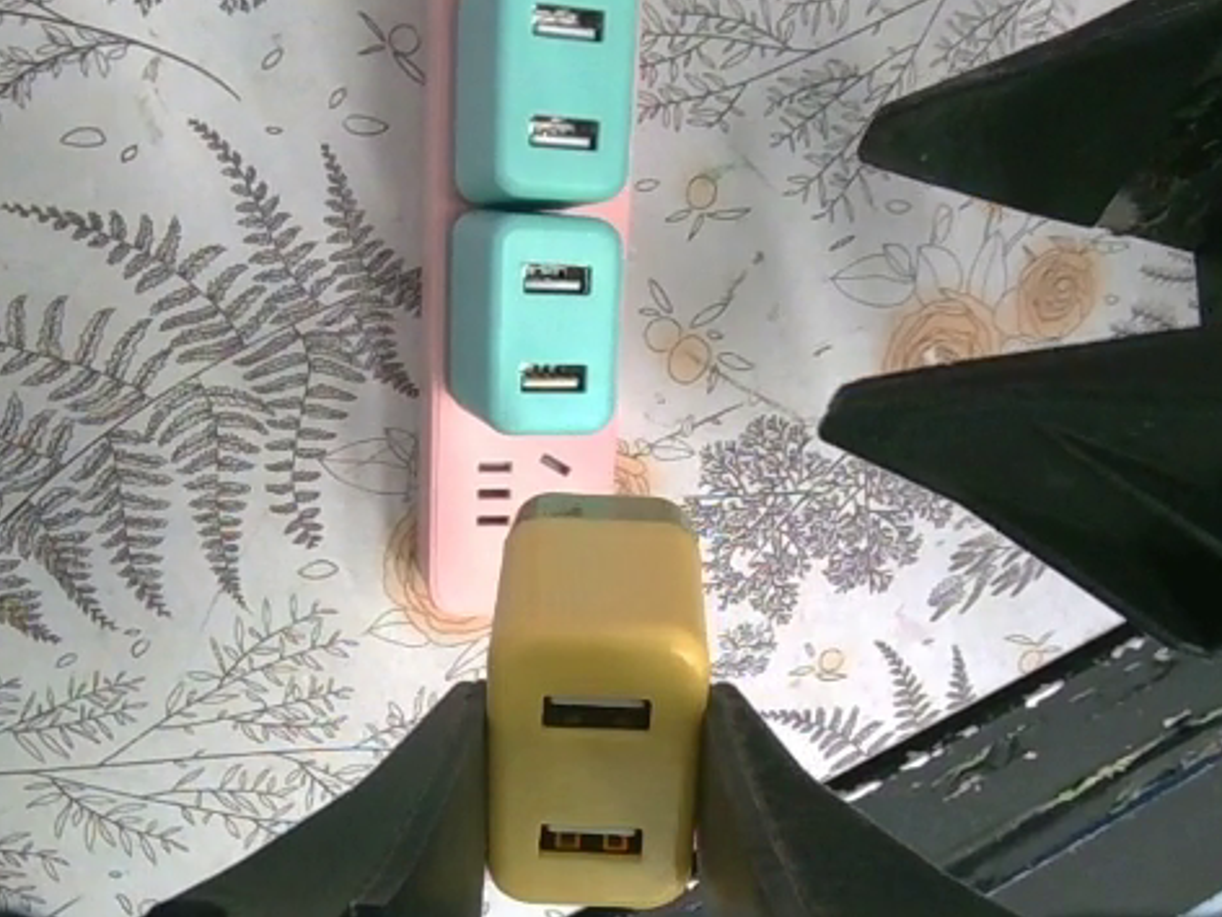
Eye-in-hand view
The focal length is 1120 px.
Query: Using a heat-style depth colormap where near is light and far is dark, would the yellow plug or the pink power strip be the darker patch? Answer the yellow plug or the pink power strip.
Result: the pink power strip
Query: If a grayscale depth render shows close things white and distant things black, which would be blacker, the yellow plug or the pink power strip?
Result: the pink power strip
